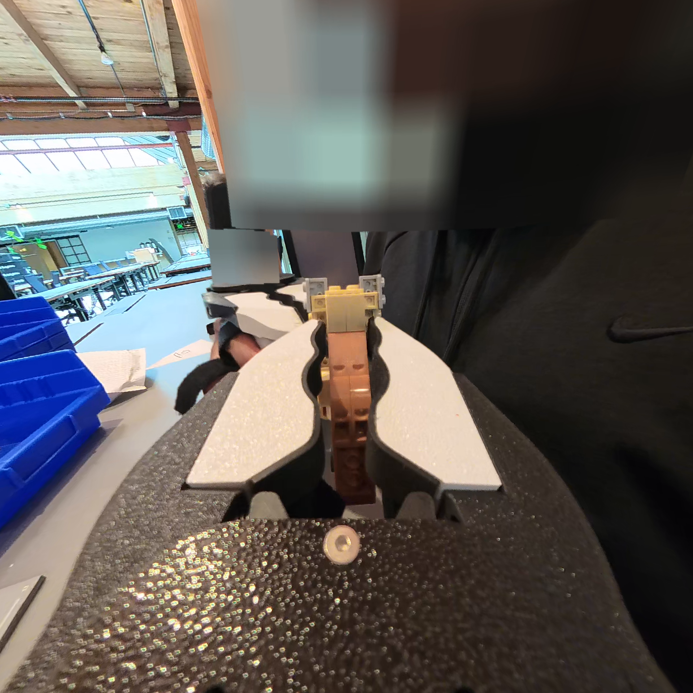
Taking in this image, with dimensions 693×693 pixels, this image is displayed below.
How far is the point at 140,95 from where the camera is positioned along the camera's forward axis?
4302mm

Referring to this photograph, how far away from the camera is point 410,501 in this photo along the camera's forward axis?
0.058 m

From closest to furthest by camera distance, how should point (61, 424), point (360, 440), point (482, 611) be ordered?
point (482, 611) → point (360, 440) → point (61, 424)

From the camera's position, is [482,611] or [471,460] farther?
[471,460]

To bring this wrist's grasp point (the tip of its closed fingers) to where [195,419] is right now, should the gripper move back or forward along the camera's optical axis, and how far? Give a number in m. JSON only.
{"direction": "back", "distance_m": 0.066}

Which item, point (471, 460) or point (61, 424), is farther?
point (61, 424)

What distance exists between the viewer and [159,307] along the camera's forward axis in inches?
61.07

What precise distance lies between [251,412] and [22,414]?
46.2 centimetres

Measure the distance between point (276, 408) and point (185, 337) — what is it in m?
0.968

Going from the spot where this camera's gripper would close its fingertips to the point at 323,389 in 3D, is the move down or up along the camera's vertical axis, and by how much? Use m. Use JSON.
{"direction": "down", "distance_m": 0.029}

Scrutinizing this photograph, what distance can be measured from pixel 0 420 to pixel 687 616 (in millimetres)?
604

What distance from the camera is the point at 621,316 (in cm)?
13.9

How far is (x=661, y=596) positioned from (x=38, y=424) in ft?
1.868

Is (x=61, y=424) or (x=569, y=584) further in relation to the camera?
(x=61, y=424)

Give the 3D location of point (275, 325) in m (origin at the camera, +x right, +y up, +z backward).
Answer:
(-0.040, 0.012, -0.166)

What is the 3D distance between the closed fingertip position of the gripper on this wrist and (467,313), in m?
0.103

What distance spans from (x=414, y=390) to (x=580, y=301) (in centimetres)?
12.8

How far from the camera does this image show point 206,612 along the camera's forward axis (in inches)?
1.64

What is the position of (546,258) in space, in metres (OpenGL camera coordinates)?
(0.118, 0.052, -0.171)

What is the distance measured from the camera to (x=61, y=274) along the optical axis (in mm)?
4877

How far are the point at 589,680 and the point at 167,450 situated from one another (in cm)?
8.1

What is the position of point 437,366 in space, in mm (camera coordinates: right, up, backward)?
(30, -7, -97)

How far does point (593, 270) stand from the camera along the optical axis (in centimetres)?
15.2

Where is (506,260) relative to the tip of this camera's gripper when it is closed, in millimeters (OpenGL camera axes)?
(105, 45, -47)

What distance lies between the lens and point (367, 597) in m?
0.043

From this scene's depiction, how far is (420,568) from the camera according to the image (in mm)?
46

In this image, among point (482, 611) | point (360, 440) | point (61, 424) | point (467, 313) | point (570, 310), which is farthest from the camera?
point (61, 424)
